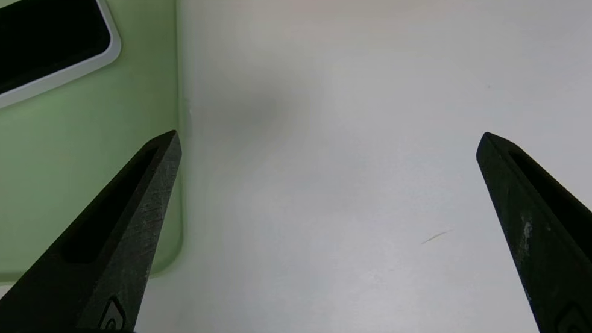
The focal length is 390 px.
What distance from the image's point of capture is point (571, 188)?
0.325 meters

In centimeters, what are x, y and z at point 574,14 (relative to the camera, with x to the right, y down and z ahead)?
(23.7, -13.0, 32.9)

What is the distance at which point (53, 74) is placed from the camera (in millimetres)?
290

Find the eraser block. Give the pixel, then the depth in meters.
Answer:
(19, 42), 0.280 meters

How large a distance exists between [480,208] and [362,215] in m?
0.098

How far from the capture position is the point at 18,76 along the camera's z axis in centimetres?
28.1

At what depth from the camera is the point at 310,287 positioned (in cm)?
31.4

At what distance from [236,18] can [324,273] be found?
22.0cm

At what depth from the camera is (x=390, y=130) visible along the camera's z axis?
1.052ft

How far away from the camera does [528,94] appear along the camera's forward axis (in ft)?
1.068

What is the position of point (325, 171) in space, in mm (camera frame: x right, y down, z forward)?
(24, 4, 318)

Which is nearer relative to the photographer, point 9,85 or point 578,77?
point 9,85

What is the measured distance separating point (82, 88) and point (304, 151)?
0.186 metres

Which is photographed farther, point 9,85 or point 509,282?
point 509,282

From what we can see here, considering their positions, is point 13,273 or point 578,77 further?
point 578,77

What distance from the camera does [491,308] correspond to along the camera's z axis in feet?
1.045

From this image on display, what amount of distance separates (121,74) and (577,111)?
1.243 ft

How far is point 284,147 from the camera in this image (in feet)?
1.041
